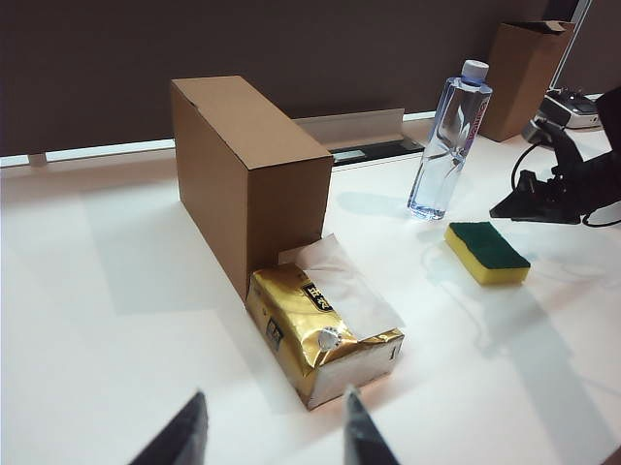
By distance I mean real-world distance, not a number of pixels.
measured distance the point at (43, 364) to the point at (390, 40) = 758 mm
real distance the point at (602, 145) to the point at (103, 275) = 1142 mm
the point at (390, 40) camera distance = 836 mm
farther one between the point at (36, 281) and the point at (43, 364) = the point at (36, 281)
